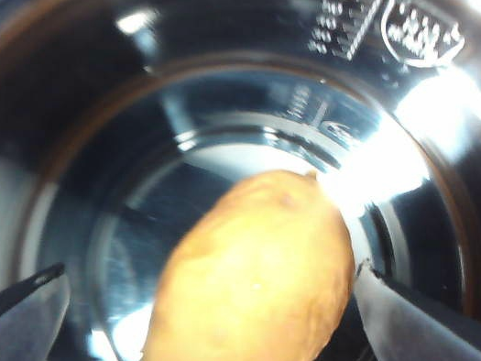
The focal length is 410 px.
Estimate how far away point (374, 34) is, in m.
0.138
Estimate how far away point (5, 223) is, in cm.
16.4
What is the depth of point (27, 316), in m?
0.104
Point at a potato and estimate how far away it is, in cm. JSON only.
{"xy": [254, 289], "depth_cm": 11.8}
